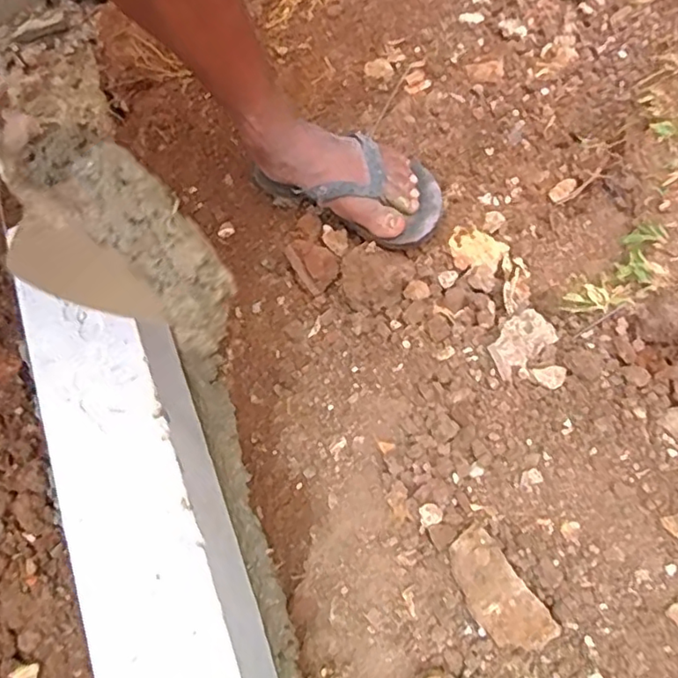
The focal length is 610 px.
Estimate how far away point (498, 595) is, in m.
0.43
